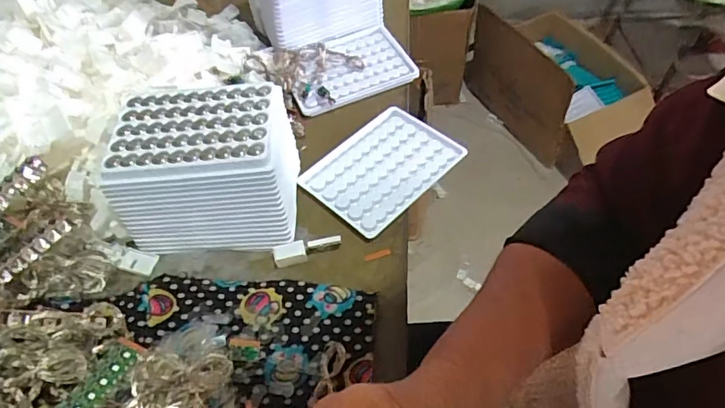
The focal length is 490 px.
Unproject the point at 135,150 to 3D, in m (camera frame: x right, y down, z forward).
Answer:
(-0.167, -0.039, 0.361)

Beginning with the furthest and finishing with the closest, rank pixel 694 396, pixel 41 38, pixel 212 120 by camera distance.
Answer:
pixel 41 38, pixel 212 120, pixel 694 396

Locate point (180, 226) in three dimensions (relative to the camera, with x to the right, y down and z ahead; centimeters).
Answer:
(-14.5, 1.8, 39.2)

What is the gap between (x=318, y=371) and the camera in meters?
0.340

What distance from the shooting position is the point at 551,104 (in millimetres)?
1369

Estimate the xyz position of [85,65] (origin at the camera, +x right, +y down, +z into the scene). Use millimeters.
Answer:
(-263, -131, 466)

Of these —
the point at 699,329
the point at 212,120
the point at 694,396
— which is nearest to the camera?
the point at 699,329

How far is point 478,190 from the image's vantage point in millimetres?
1254

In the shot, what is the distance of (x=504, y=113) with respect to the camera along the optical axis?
1.432 metres

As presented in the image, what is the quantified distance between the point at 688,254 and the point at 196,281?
0.328 metres

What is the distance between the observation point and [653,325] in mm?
216

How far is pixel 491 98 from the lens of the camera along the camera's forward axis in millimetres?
1431

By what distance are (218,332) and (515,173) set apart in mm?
1076

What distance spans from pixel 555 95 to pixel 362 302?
1198 mm

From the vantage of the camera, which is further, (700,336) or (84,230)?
(84,230)

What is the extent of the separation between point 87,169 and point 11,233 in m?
0.083

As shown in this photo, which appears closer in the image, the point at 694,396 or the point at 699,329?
the point at 699,329

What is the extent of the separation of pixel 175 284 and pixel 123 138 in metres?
0.119

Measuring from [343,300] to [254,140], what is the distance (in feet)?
0.445

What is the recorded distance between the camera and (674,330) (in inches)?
8.15

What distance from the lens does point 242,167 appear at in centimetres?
35.1

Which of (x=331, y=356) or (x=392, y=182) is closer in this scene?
(x=331, y=356)

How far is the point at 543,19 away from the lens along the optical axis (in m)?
1.436
